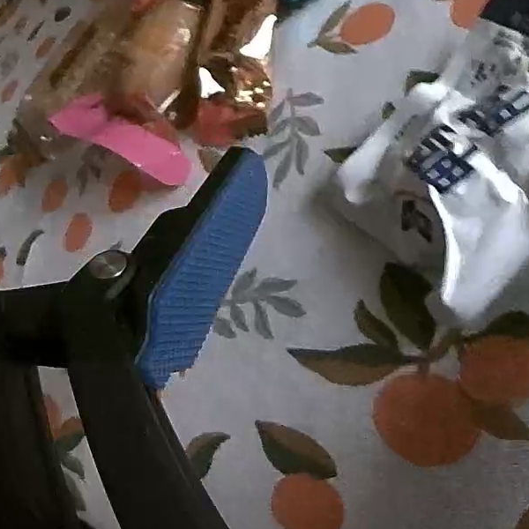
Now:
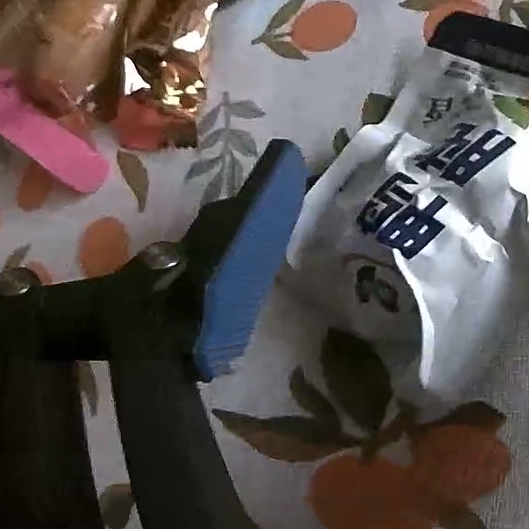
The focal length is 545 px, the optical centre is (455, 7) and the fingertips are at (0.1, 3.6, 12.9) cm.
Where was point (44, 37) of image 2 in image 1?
[129, 59]
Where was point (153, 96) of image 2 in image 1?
[228, 97]
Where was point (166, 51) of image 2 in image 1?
[234, 59]
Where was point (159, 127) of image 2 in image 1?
[234, 122]
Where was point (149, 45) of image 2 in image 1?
[220, 54]
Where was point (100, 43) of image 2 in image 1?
[178, 60]
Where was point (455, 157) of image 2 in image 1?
[489, 112]
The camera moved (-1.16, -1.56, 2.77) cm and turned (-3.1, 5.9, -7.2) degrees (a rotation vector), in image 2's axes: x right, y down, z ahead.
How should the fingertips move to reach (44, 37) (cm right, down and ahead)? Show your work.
Match in image 1: (129, 59)
Lens distortion: too large to triangulate
Estimated depth ≈ 13.5 cm
Right of the camera ≈ -12.9 cm
Down from the camera ≈ 1.0 cm
Offset = (right, down, depth) − fingertips = (-12.9, 1.0, 13.5) − (0.1, 3.6, 12.9) = (-13.0, -2.6, 0.6) cm
If I closed now, would that point be between the fingertips? no
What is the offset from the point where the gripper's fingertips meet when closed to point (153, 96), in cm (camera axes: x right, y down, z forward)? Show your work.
Match in image 1: (228, 97)
Lens distortion: too large to triangulate
Estimated depth ≈ 14.2 cm
Right of the camera ≈ -8.9 cm
Down from the camera ≈ 2.6 cm
Offset = (right, down, depth) − fingertips = (-8.9, 2.6, 14.2) − (0.1, 3.6, 12.9) = (-9.0, -1.0, 1.3) cm
If I closed now, would that point be between the fingertips? no
